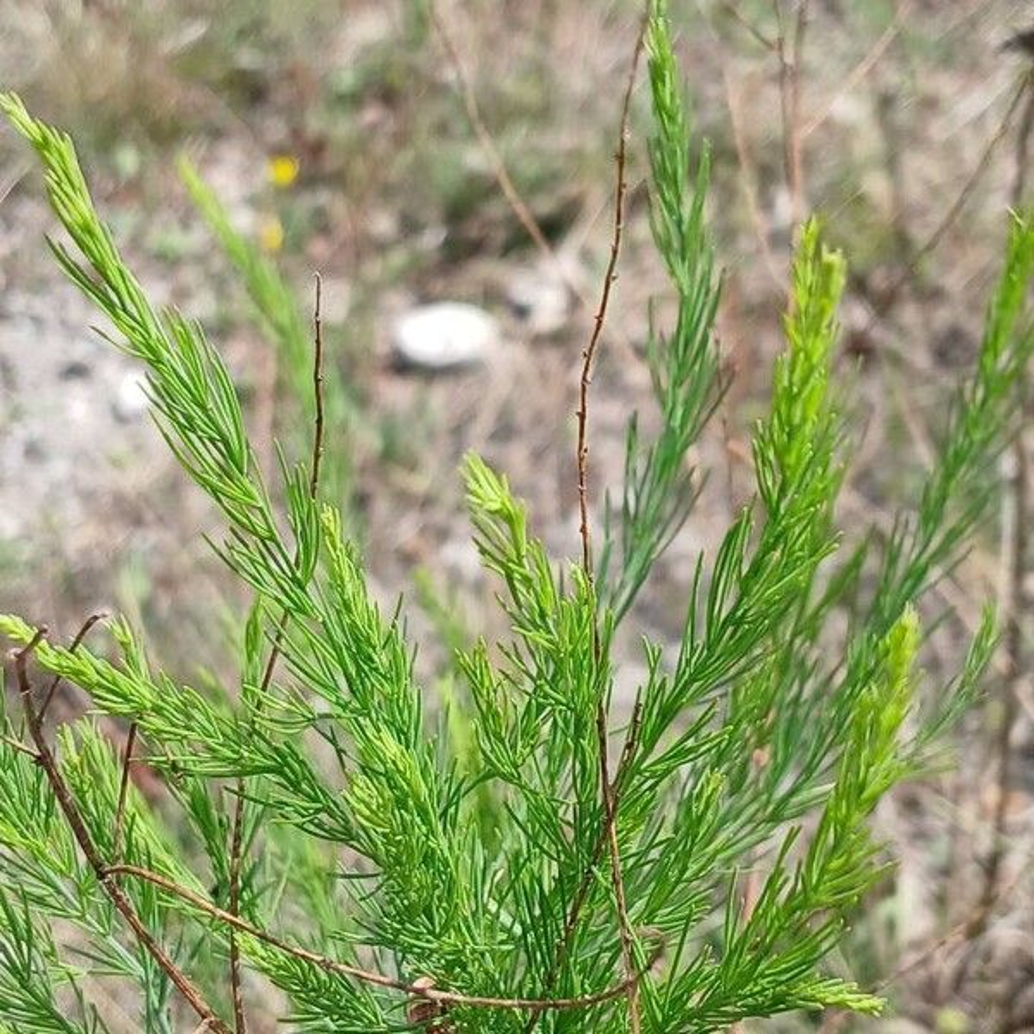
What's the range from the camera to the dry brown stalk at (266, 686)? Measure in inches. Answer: 22.3 inches
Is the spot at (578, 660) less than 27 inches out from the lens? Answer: yes
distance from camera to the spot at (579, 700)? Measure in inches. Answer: 20.5 inches
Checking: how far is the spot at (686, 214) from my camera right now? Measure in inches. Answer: 23.3 inches
